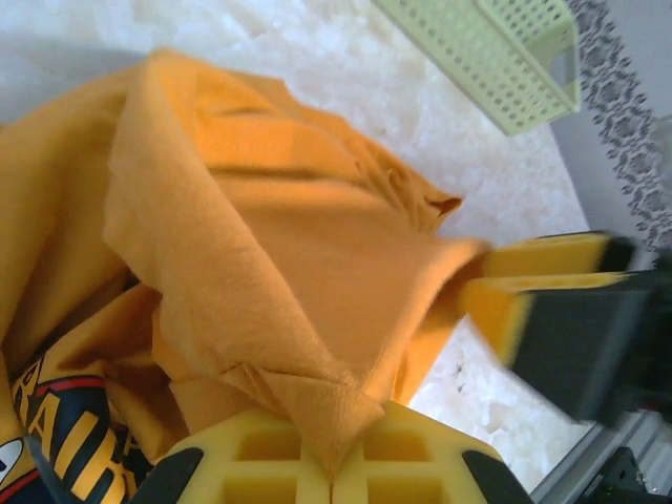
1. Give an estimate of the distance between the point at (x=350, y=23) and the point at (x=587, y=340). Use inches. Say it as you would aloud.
Fifteen inches.
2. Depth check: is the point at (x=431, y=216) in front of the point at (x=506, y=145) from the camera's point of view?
Yes.
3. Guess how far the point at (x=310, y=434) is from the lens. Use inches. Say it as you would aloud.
Three inches.
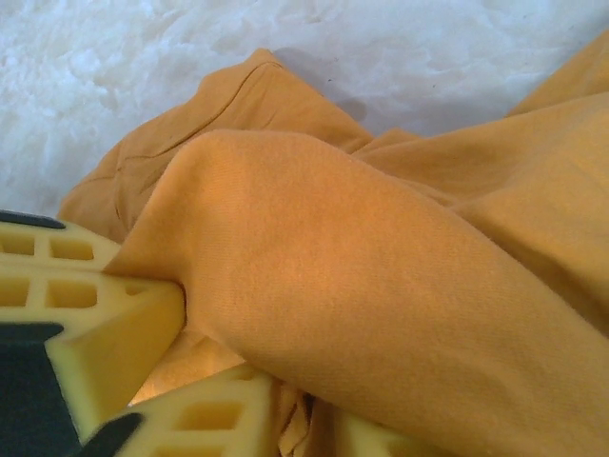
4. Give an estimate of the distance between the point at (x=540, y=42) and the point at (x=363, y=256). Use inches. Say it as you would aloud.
Seven inches.
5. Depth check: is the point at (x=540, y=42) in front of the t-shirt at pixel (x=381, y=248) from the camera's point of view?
No.
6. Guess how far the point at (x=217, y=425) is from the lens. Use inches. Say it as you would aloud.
Three inches.
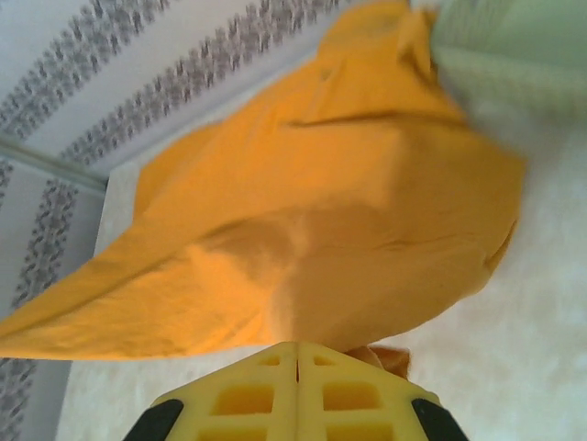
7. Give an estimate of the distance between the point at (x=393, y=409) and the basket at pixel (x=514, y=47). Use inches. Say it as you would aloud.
Sixteen inches.
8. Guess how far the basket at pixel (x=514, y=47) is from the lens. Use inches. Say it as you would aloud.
Fourteen inches.
